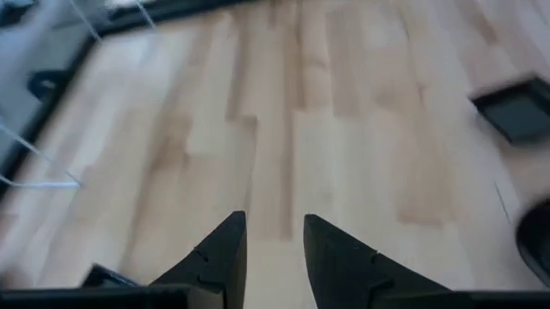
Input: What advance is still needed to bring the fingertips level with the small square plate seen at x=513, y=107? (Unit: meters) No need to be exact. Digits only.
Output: 0.19
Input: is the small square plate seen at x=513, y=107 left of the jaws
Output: no
